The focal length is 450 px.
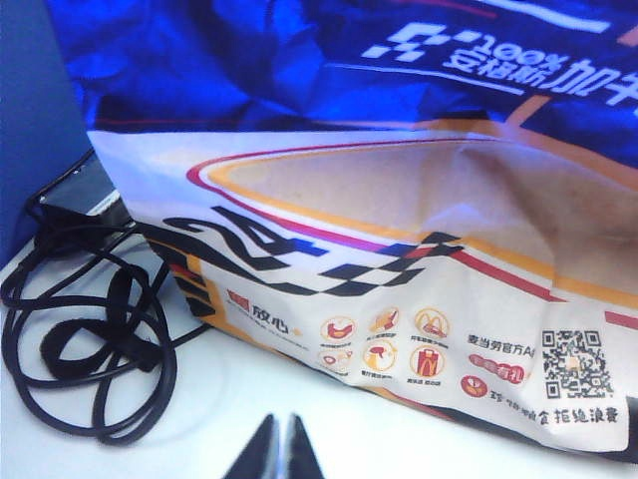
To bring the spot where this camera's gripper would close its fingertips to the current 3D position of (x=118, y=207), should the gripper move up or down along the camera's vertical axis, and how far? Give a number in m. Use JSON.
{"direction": "up", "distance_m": 0.060}

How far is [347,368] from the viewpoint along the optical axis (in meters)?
0.23

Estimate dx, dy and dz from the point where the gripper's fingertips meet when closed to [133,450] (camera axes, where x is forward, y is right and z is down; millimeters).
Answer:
(119, -82, 61)

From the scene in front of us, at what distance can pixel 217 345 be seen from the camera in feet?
0.87

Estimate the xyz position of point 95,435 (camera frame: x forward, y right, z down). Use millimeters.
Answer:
(215, -110, 92)

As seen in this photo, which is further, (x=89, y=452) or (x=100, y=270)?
(x=100, y=270)

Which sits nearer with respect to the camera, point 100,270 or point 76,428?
point 76,428

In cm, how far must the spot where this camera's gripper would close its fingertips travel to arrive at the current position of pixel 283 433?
14.5

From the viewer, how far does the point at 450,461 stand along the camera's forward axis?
219mm

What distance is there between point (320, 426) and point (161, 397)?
0.265ft

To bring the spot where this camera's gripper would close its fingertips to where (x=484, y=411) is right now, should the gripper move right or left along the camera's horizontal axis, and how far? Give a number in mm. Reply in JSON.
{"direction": "right", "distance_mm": 88}

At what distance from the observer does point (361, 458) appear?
0.22 meters

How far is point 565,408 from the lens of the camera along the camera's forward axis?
21.5 cm

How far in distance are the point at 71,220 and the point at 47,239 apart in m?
0.02

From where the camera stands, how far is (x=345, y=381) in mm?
238

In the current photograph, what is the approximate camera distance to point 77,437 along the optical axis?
21.8 cm

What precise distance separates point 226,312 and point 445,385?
0.383 feet

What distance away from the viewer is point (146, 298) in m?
0.27

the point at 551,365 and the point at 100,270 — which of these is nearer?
the point at 551,365

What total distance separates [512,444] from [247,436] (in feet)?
0.43

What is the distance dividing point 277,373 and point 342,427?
1.86 inches

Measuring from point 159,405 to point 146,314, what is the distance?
56mm

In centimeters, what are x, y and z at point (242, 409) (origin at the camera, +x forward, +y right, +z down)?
(23.5, -4.4, 8.8)

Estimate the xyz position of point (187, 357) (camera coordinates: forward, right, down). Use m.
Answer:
(0.259, -0.080, 0.067)

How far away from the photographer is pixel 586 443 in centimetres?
21.6
